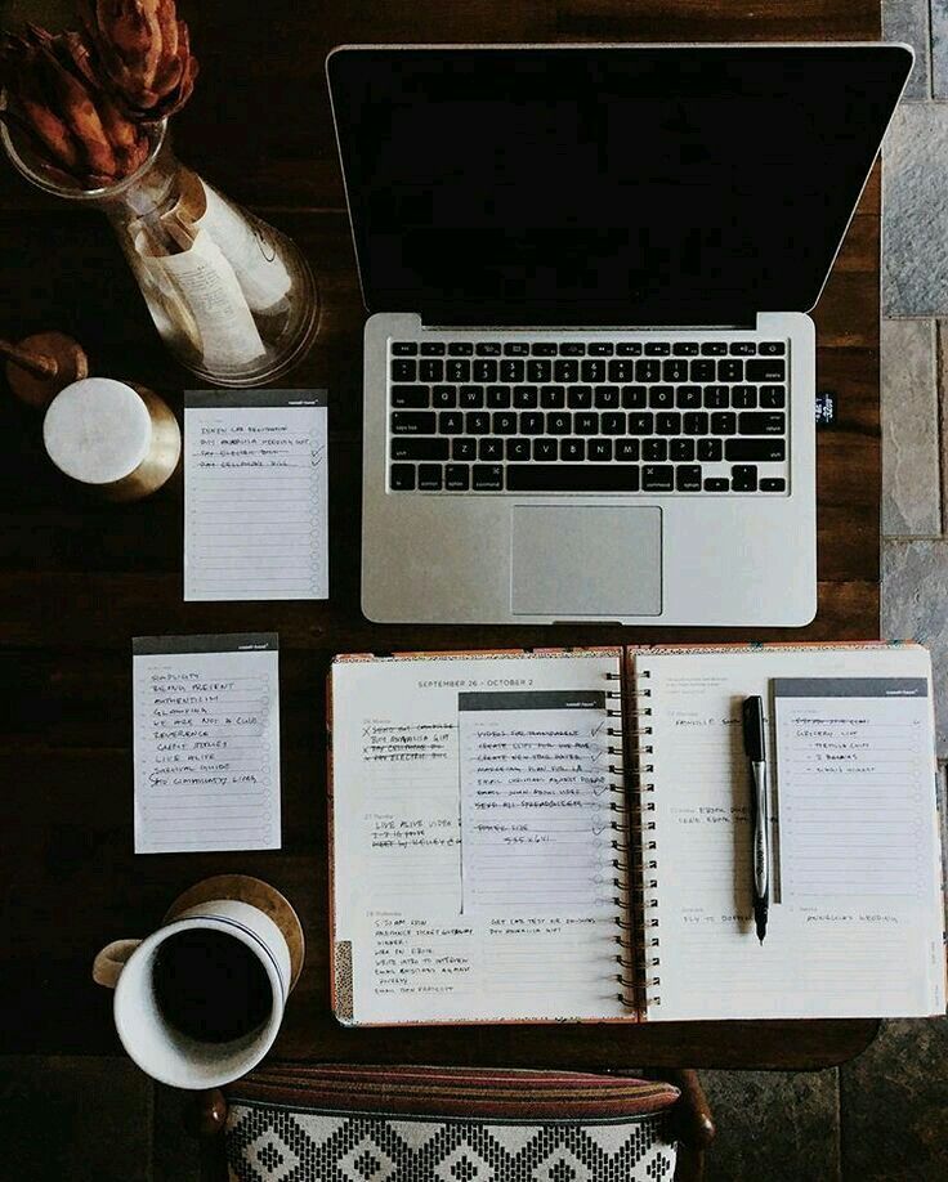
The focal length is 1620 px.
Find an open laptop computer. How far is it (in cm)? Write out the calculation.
Pixel: (595, 322)
Opposite edges: (544, 621), (647, 49)
Size in pixels = √((647 − 544)² + (621 − 49)²) = 581 px
Actual size ≈ 38.2 cm
Depth = focal length × actual size / size in pixels = 1620 × 38.2 / 581 = 106.5 cm
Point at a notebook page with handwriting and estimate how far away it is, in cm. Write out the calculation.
Pixel: (474, 838)
Opposite edges: (472, 658), (477, 1019)
Size in pixels = √((477 − 472)² + (1019 − 658)²) = 361 px
Actual size ≈ 24.0 cm
Depth = focal length × actual size / size in pixels = 1620 × 24.0 / 361 = 107.7 cm
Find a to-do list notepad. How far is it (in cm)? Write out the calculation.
Pixel: (205, 742)
Opposite edges: (205, 847), (208, 636)
Size in pixels = √((208 − 205)² + (847 − 636)²) = 211 px
Actual size ≈ 14.3 cm
Depth = focal length × actual size / size in pixels = 1620 × 14.3 / 211 = 109.8 cm
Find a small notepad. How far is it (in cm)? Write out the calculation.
Pixel: (254, 496)
Opposite edges: (254, 599), (256, 390)
Size in pixels = √((256 − 254)² + (599 − 390)²) = 209 px
Actual size ≈ 14.2 cm
Depth = focal length × actual size / size in pixels = 1620 × 14.2 / 209 = 110.1 cm
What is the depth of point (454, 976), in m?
1.068
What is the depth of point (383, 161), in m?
0.922
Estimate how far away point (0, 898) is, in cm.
109.4
